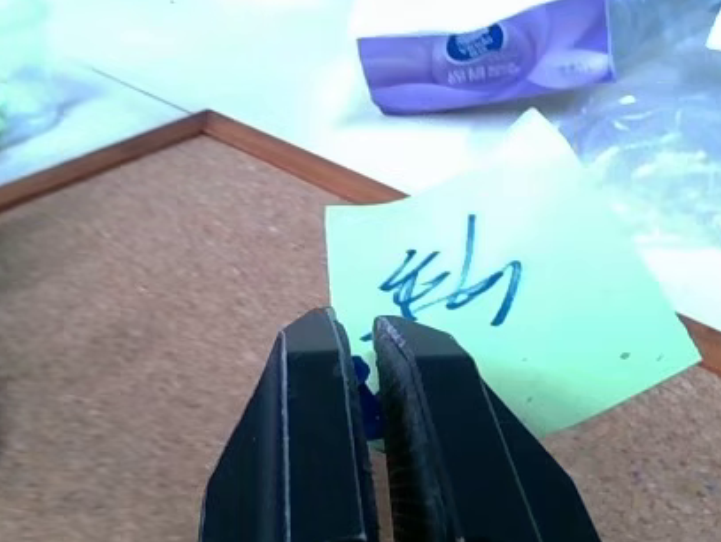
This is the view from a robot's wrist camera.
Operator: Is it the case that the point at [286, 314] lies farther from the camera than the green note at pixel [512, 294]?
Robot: Yes
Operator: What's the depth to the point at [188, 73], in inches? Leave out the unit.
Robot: 16.3
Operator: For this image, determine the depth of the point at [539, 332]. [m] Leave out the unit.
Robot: 0.110
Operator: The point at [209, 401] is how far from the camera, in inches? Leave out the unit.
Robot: 7.5
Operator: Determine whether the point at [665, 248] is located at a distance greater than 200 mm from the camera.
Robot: Yes
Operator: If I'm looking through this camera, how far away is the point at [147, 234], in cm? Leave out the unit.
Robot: 25.9
